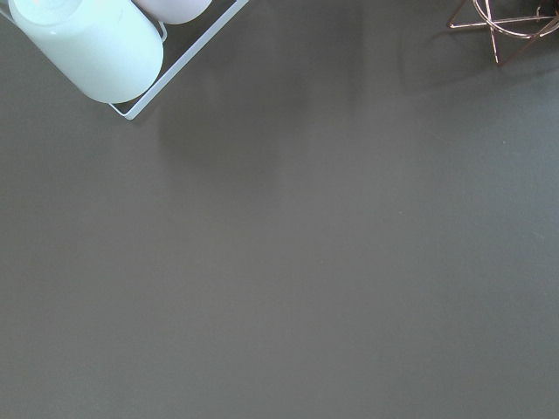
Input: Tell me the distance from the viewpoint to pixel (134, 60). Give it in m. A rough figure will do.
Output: 0.28 m
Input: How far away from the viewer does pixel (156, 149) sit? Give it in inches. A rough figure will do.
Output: 15 in
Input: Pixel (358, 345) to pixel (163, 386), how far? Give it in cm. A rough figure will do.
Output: 18 cm
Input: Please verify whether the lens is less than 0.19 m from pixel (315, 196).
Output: No
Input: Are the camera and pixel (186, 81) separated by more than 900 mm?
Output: No
